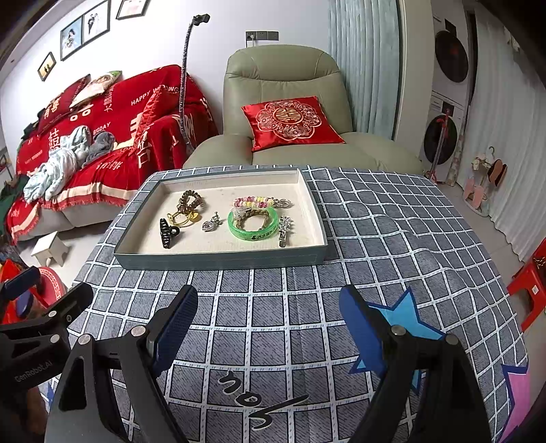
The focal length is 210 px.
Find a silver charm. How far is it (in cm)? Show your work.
Pixel: (209, 226)
Opposite edges: (204, 231), (219, 217)
Size in the image = √((219 − 204)² + (231 − 217)²) = 21 px
True size ≈ 3.2 cm
Distance from the camera = focal length × true size ÷ size in the image = 210 × 3.2 ÷ 21 = 32.0 cm
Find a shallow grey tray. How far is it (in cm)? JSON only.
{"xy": [163, 197], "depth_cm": 39.4}
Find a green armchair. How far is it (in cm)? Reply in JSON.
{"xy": [266, 73], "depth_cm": 97.5}
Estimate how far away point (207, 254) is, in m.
0.24
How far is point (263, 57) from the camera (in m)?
0.93
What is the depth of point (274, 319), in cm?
20.9
